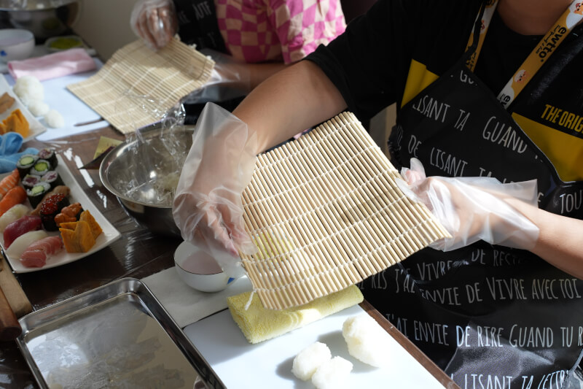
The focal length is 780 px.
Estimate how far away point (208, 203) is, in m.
0.958
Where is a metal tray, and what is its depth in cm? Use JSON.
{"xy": [112, 342], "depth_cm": 93.8}
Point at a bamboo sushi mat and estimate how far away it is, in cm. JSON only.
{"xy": [329, 215], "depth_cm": 93.1}
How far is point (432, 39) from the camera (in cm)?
113.6
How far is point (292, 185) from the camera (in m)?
0.971
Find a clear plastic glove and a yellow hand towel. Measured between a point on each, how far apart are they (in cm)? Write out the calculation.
Clear plastic glove: at (217, 187), depth ≈ 97.2 cm
Yellow hand towel: at (288, 317), depth ≈ 95.5 cm
Offset in the image plane ≈ 18.2 cm
Depth offset = 97.2 − 95.5 = 1.7 cm
Total distance = √(offset in the image plane² + depth offset²) = √(18.2² + 1.7²) = 18.3 cm
